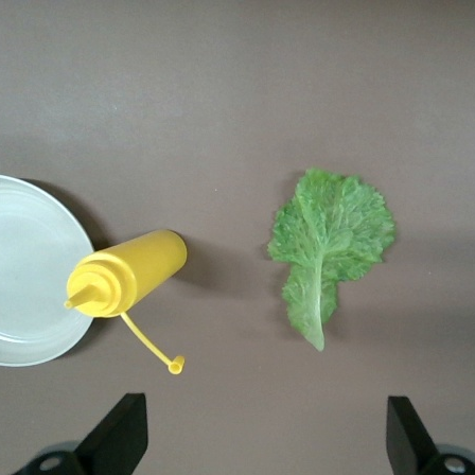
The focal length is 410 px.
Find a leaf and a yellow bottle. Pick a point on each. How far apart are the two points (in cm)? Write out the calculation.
Leaf: at (333, 230), depth ~ 40.1 cm
Yellow bottle: at (117, 276), depth ~ 27.9 cm
Offset in the image plane ~ 16.3 cm
Depth offset = 40.1 - 27.9 = 12.2 cm
Distance = sqrt(offset in the image plane**2 + depth offset**2) = sqrt(16.3**2 + 12.2**2) = 20.4 cm
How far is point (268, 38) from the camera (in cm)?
38.2
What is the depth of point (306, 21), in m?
0.378
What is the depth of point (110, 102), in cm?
39.5
